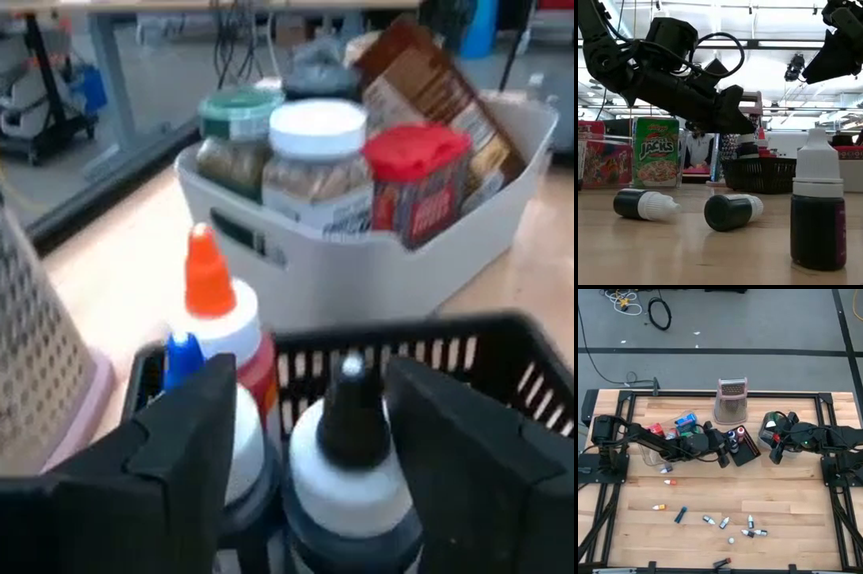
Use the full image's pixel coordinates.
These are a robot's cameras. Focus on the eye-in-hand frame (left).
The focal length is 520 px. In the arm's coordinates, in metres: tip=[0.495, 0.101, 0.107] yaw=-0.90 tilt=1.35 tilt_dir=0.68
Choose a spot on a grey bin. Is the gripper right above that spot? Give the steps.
Grey bin: pixel (329, 254)
Where the gripper would land: (314, 417)
Offset right in the image: about 0.014 m
Offset up in the image: about 0.110 m
Image right, in the arm's axes = (cos(yaw), sin(yaw)) = (cos(-0.90), sin(-0.90)) = (0.622, -0.783)
Image up, in the arm's axes = (-sin(yaw), cos(yaw)) = (0.783, 0.622)
Move = offset right * image right + offset up * image up = 0.014 * (0.622, -0.783) + 0.110 * (0.783, 0.622) = (0.095, 0.057) m
New position = tip + move = (0.495, 0.101) + (0.095, 0.057) = (0.590, 0.158) m
Distance to move = sqrt(0.095^2 + 0.057^2) = 0.111 m
Lined up (within 0.02 m)? 0.111 >= 0.02, so no
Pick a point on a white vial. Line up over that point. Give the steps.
White vial: pixel (348, 463)
Where the gripper would land: (314, 417)
Offset right in the image: about 0.007 m
Offset up in the image: about -0.007 m
Image right, in the arm's axes = (cos(yaw), sin(yaw)) = (cos(-0.90), sin(-0.90)) = (0.622, -0.783)
Image up, in the arm's axes = (-sin(yaw), cos(yaw)) = (0.783, 0.622)
Move = offset right * image right + offset up * image up = 0.007 * (0.622, -0.783) + (-0.007) * (0.783, 0.622) = (-0.001, -0.010) m
New position = tip + move = (0.495, 0.101) + (-0.001, -0.010) = (0.494, 0.091) m
Distance to move = sqrt((-0.001)^2 + (-0.010)^2) = 0.010 m
Lined up before the move (within 0.02 m)? 0.010 < 0.02, so yes
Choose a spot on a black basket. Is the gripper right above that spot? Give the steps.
Black basket: pixel (518, 370)
Where the gripper would land: (314, 417)
Offset right in the image: about 0.083 m
Offset up in the image: about 0.068 m
Image right, in the arm's axes = (cos(yaw), sin(yaw)) = (cos(-0.90), sin(-0.90)) = (0.622, -0.783)
Image up, in the arm's axes = (-sin(yaw), cos(yaw)) = (0.783, 0.622)
Move = offset right * image right + offset up * image up = 0.083 * (0.622, -0.783) + 0.068 * (0.783, 0.622) = (0.105, -0.023) m
New position = tip + move = (0.495, 0.101) + (0.105, -0.023) = (0.600, 0.078) m
Distance to move = sqrt(0.105^2 + (-0.023)^2) = 0.107 m
Lined up (within 0.02 m)? 0.107 >= 0.02, so no
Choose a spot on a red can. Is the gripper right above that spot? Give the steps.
Red can: pixel (415, 176)
Where the gripper would land: (314, 417)
Offset right in the image: about 0.060 m
Offset up in the image: about 0.159 m
Image right, in the arm's axes = (cos(yaw), sin(yaw)) = (cos(-0.90), sin(-0.90)) = (0.622, -0.783)
Image up, in the arm's axes = (-sin(yaw), cos(yaw)) = (0.783, 0.622)
Move = offset right * image right + offset up * image up = 0.060 * (0.622, -0.783) + 0.159 * (0.783, 0.622) = (0.162, 0.052) m
New position = tip + move = (0.495, 0.101) + (0.162, 0.052) = (0.657, 0.153) m
Distance to move = sqrt(0.162^2 + 0.052^2) = 0.170 m
Lined up (within 0.02 m)? 0.170 >= 0.02, so no
